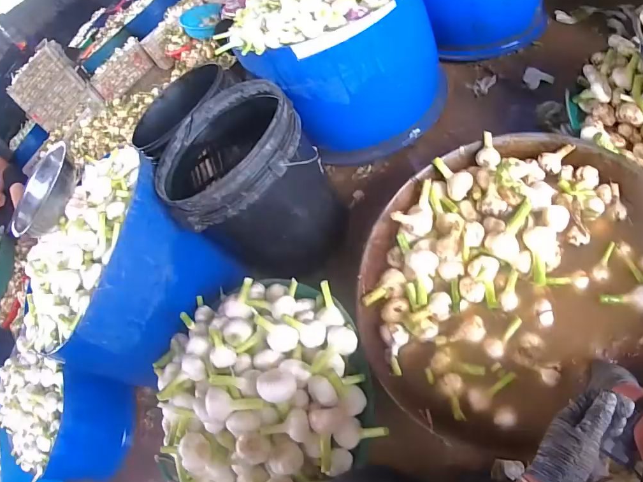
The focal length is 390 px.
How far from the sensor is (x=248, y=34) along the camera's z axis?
0.920 meters

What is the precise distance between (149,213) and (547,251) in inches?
32.08

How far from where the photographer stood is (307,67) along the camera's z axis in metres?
0.865

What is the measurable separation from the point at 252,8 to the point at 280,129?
0.454 metres

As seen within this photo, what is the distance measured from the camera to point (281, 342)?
684 millimetres

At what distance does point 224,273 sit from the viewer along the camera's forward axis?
930 millimetres

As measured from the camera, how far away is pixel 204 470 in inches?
25.35

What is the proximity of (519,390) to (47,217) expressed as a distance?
1.020 meters

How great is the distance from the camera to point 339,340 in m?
0.685

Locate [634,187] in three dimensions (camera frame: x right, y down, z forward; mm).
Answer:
(605, -110, 582)

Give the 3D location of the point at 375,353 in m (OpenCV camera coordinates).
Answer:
(0.090, 0.195, 0.656)

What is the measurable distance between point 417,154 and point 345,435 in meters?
0.803

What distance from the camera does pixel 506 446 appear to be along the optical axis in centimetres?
52.9

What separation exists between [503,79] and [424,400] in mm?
993

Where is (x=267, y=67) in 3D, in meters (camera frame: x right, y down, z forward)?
(-0.148, -0.430, 0.907)

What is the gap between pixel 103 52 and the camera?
9.464 ft

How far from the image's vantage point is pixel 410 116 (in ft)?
3.475
